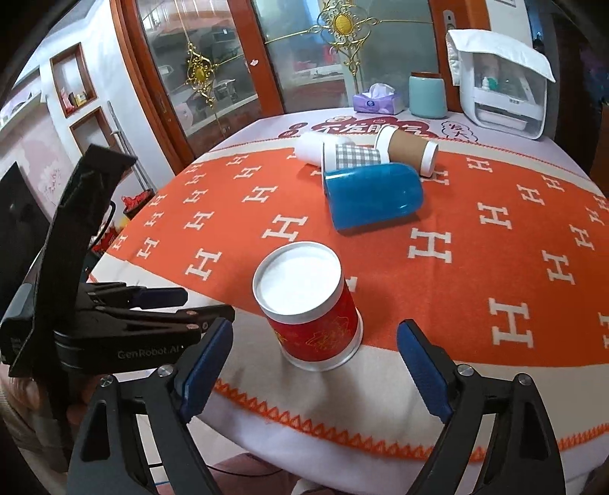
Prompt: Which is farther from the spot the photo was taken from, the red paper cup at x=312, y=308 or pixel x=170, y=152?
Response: The more distant is pixel x=170, y=152.

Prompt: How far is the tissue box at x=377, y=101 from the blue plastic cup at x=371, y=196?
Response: Roughly 0.547m.

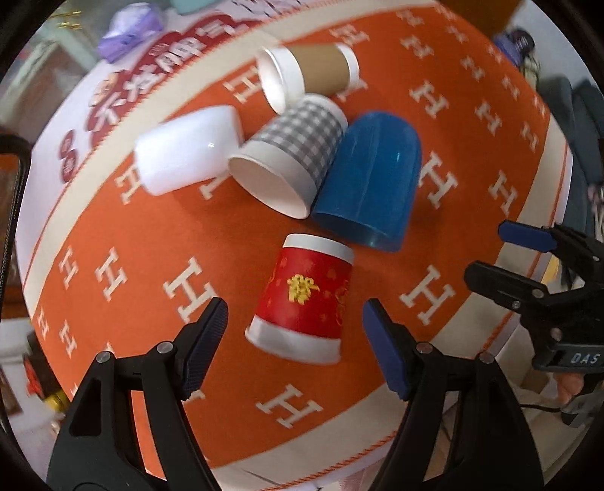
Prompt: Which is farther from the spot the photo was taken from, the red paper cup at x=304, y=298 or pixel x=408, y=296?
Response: The more distant is pixel x=408, y=296.

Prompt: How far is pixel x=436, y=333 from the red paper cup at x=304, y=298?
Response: Roughly 0.168m.

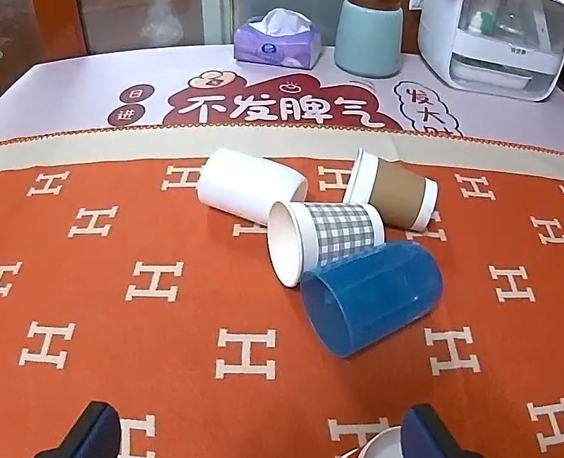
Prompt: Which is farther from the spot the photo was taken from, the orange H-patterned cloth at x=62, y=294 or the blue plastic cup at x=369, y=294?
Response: The more distant is the orange H-patterned cloth.

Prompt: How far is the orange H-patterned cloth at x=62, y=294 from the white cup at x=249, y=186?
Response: Roughly 0.211m.

